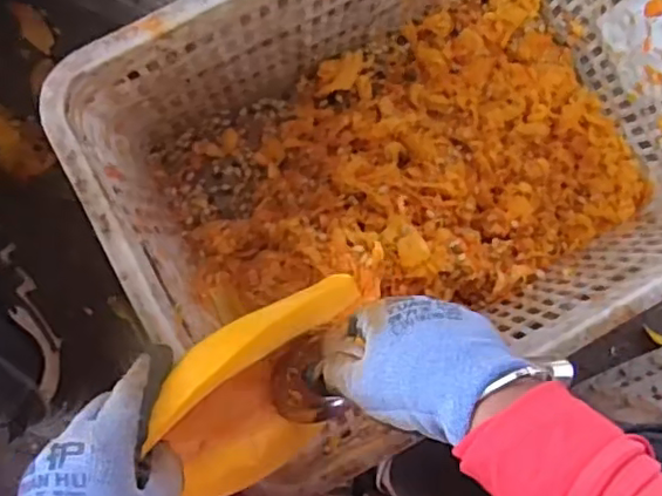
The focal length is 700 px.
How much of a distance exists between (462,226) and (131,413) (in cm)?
42.0

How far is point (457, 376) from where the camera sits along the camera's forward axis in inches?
14.19

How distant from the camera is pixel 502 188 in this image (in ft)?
2.395

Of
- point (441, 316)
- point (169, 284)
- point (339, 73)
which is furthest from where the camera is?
point (339, 73)

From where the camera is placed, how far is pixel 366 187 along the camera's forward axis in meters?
0.688

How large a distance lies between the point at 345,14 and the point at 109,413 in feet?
1.429

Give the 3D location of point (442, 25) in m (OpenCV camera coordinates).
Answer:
(0.130, -0.256, 0.787)

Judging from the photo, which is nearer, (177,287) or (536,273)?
(177,287)

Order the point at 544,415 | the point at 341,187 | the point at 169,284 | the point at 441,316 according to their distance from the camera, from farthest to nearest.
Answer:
the point at 341,187
the point at 169,284
the point at 441,316
the point at 544,415

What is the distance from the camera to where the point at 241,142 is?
0.771m

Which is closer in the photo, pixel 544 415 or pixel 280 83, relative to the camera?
pixel 544 415

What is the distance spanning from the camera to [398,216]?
66.9 cm

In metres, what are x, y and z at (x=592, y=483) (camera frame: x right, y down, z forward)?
(0.121, 0.109, 0.314)

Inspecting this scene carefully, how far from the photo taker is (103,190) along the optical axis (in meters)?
0.505

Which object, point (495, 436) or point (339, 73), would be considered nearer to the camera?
point (495, 436)

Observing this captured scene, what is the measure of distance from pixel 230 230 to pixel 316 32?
0.220 m

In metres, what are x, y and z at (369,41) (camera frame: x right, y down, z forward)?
(0.046, -0.233, 0.781)

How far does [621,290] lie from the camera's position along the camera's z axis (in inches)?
21.43

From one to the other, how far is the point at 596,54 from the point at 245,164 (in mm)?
404

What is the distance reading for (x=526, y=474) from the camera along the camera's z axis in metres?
0.332

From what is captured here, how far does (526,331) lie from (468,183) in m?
0.210

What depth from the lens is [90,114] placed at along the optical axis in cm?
55.5

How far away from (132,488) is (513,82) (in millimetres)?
604
